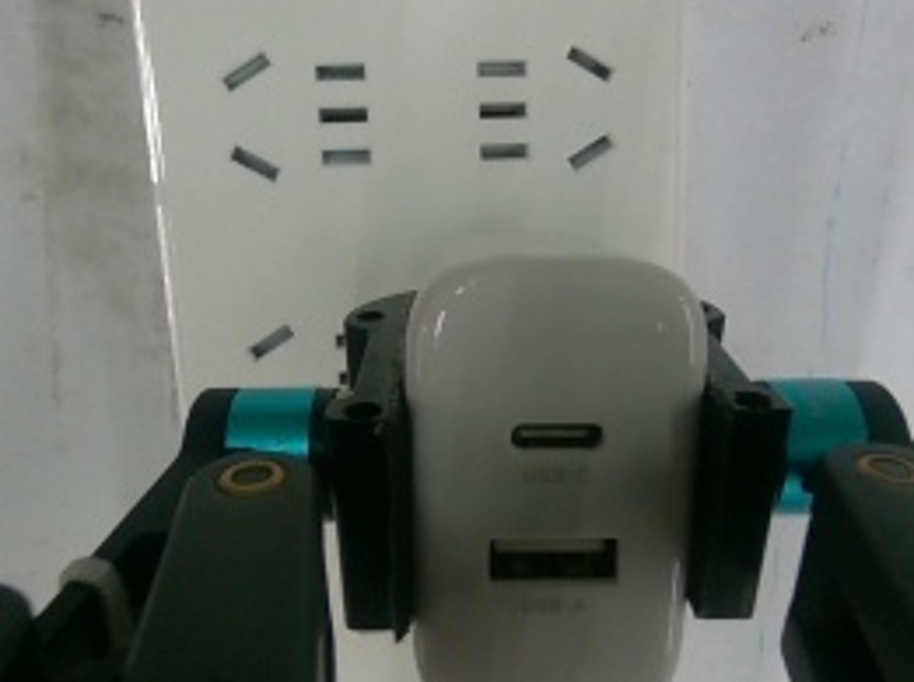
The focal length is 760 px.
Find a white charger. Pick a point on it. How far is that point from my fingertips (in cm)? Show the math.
Where the fingertips would meet: at (524, 442), depth ≈ 11.2 cm
White charger: at (555, 347), depth ≈ 8.4 cm
Ahead = object depth - fingertip depth = 8.4 - 11.2 = -2.8 cm
Right of the fingertips ≈ 0.1 cm
Down from the fingertips ≈ -1.2 cm
Distance = sqrt(ahead^2 + right^2 + down^2) = sqrt((-2.8)^2 + 0.1^2 + (-1.2)^2) = 3.0 cm
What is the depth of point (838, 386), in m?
0.09
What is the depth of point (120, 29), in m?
0.14
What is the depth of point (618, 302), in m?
0.08
